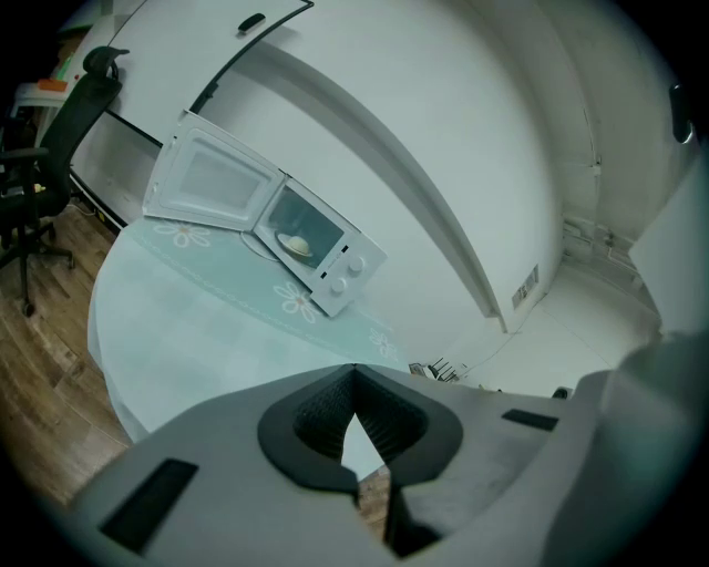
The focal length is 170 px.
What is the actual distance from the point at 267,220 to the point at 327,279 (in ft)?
1.112

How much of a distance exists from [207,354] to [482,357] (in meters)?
3.260

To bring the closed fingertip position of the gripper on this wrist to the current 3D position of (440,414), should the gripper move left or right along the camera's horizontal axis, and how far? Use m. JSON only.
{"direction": "right", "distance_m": 0.023}

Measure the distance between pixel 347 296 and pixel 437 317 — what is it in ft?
4.465

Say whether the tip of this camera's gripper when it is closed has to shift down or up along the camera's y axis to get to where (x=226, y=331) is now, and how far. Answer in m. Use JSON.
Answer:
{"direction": "down", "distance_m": 0.028}

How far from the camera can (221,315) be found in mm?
251

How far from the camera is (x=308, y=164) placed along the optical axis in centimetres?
74.0

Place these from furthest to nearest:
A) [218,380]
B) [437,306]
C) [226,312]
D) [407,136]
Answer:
[437,306]
[407,136]
[226,312]
[218,380]

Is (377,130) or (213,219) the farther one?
(377,130)

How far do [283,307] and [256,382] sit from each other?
0.690 ft

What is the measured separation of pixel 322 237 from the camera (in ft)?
1.788

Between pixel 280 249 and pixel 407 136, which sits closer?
pixel 280 249

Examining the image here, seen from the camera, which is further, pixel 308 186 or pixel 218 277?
pixel 308 186

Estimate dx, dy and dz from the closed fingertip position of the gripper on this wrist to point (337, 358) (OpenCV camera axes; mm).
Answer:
(-49, 130, 279)

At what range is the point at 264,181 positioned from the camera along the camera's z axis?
0.429m

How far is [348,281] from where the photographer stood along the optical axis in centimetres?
45.8

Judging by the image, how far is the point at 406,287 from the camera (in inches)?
49.24

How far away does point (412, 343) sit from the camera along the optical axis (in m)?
1.643

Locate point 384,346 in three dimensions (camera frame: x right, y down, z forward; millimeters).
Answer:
(121, 244, 624)

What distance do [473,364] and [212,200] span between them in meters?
3.331

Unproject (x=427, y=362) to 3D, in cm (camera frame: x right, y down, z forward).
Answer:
(93.7, 101.3, 192.7)

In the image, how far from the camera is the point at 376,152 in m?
0.777

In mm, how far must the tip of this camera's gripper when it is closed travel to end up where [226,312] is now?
288

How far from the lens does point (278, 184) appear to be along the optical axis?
47.3cm

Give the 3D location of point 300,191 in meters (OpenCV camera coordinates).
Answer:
(-0.170, -0.298, 0.482)

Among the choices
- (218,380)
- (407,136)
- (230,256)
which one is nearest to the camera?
(218,380)

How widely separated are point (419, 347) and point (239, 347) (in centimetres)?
182.6
